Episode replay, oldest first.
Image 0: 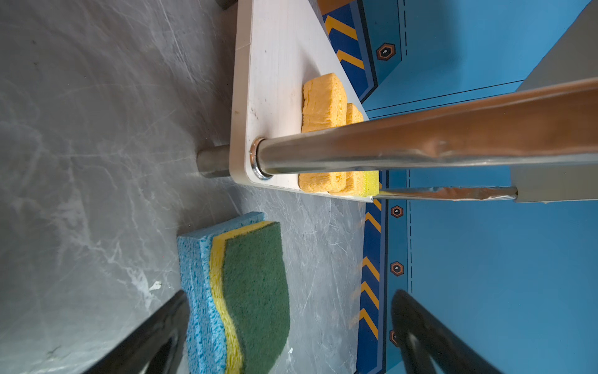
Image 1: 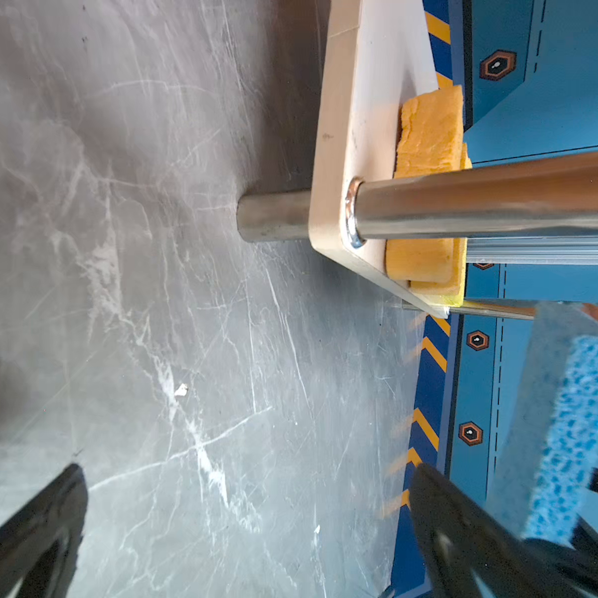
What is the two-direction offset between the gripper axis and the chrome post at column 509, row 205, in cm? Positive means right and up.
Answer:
[9.5, 6.0]
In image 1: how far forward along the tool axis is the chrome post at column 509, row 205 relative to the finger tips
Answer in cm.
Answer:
5.8
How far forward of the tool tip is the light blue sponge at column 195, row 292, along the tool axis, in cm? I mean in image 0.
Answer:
4.9
